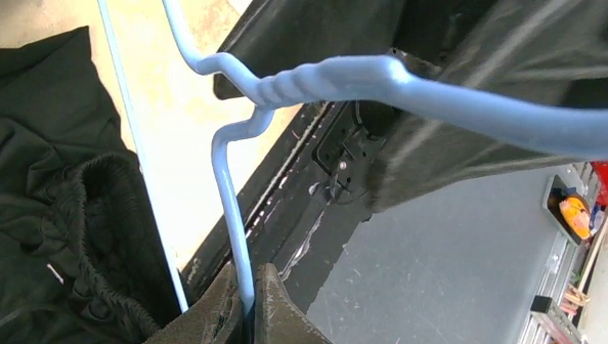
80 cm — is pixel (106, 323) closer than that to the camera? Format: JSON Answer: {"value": true}
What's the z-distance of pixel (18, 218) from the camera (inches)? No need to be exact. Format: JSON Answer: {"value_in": 12}
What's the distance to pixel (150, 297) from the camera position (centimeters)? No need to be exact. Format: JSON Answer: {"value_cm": 37}
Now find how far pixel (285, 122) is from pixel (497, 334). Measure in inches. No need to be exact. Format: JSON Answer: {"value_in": 19}
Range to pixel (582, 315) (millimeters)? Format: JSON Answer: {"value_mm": 2402}
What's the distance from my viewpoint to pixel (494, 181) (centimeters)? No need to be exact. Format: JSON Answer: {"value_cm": 70}
